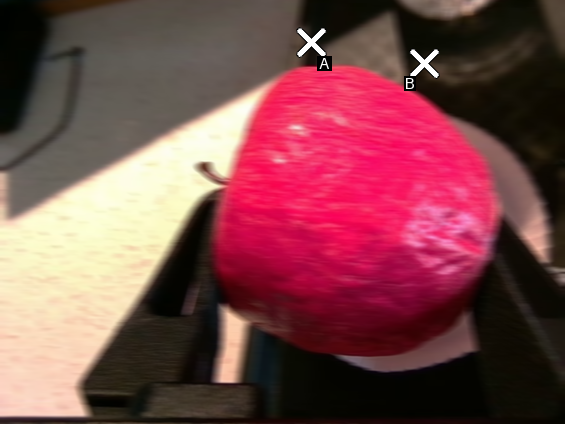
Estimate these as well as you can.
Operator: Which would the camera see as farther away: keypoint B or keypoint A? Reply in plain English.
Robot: Of keypoint B and keypoint A, the more distant from the viewpoint is keypoint A.
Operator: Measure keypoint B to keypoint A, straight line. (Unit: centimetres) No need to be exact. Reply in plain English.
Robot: The straight-line distance between keypoint B and keypoint A is 7 cm.
